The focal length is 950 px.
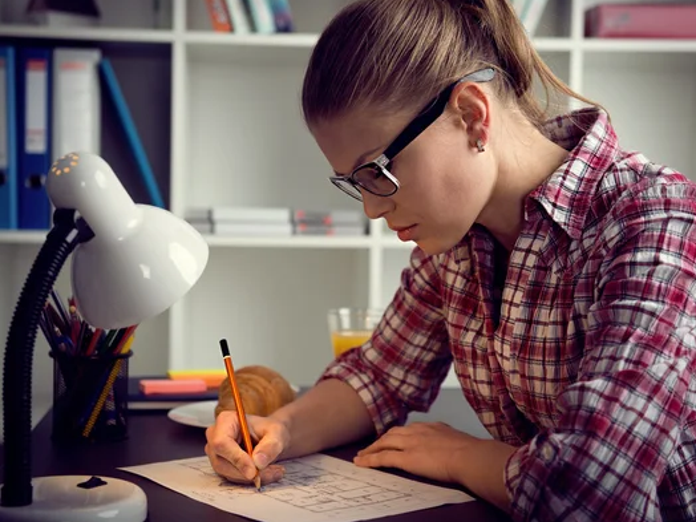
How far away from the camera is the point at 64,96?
229 cm

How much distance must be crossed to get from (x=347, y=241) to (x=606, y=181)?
134cm

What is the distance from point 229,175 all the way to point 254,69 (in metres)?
0.30

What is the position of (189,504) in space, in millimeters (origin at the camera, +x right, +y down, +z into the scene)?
(-153, 234, 922)

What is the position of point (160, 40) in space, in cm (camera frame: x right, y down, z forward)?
(-46, -53, 231)

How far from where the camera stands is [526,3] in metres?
2.35

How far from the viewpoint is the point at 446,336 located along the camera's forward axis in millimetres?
1334

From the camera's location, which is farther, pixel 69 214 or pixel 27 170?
pixel 27 170

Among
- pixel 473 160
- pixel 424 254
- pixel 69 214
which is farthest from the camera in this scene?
pixel 424 254

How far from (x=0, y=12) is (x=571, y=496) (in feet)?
7.01

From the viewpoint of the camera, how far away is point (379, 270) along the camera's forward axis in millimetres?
2379

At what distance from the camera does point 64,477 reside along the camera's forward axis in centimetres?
92

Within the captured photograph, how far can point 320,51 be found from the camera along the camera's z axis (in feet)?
3.56

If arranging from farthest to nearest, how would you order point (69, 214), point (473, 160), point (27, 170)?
point (27, 170) → point (473, 160) → point (69, 214)

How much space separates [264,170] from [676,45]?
1.12 meters

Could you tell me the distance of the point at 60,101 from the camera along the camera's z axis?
2.29 m

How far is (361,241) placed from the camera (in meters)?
2.38

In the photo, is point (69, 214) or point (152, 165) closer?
point (69, 214)

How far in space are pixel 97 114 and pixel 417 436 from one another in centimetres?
156

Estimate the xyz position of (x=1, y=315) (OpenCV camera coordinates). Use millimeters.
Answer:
(-909, 143, 2515)

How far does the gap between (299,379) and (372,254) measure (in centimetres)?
50

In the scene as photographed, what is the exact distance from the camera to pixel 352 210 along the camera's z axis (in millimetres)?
2509

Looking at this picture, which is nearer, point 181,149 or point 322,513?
point 322,513
